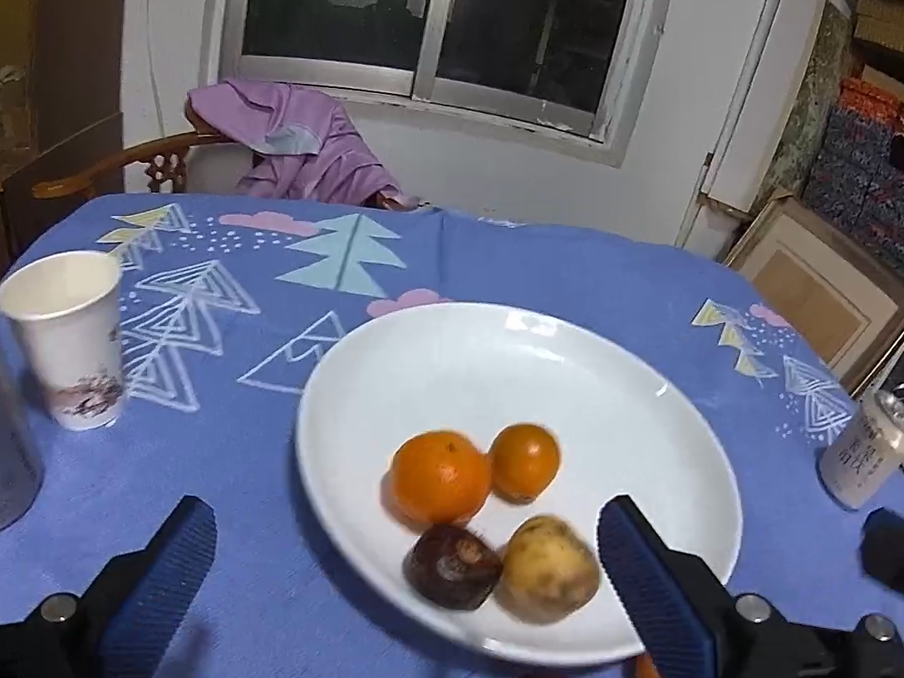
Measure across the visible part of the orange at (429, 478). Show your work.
True size ≈ 4.6 cm
Edges: (390, 478), (490, 478)
Size in pixels = 490 − 390 = 100 px
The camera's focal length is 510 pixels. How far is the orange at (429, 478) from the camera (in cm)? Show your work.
Distance = focal length × true size / size in pixels = 510 × 4.6 / 100 = 23.5 cm
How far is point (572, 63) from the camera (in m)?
1.215
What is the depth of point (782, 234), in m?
1.164
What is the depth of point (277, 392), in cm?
30.5
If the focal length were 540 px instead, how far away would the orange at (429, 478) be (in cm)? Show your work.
Distance = focal length × true size / size in pixels = 540 × 4.6 / 100 = 24.8 cm
